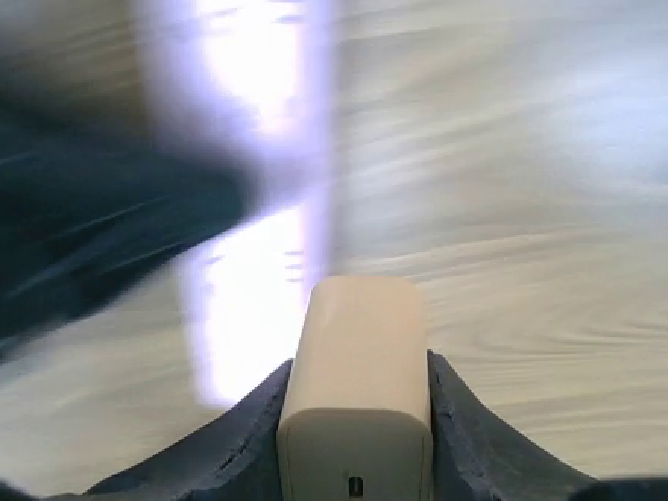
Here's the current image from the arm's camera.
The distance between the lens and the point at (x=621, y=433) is 286 mm.
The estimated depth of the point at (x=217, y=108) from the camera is 240 mm.
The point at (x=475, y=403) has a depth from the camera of 106 mm.
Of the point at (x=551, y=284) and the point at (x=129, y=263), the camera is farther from the point at (x=551, y=284).
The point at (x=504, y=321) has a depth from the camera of 265 mm.
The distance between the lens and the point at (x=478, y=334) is 271 mm.
